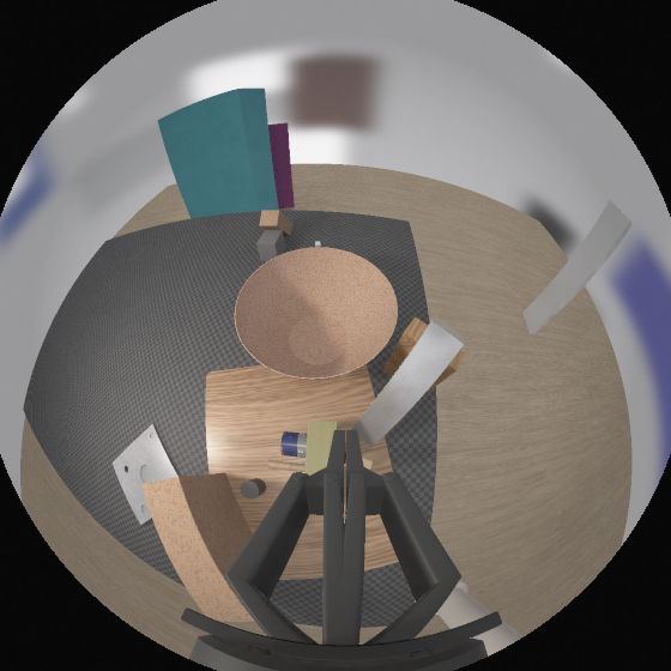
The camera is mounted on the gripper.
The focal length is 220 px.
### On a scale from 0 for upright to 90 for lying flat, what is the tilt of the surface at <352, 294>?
about 32°

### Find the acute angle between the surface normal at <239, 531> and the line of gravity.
about 90°

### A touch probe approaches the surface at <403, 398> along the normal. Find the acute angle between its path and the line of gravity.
about 55°

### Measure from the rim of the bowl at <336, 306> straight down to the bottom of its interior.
about 12.3 centimetres

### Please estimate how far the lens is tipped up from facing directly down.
about 30°

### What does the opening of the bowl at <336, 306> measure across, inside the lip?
about 24.9 centimetres

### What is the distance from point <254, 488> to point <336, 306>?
about 36.6 centimetres

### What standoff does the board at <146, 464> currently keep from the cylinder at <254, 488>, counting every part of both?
about 12.6 centimetres

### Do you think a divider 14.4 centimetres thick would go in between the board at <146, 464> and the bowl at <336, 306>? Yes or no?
yes

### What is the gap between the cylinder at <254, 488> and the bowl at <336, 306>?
about 17.7 centimetres

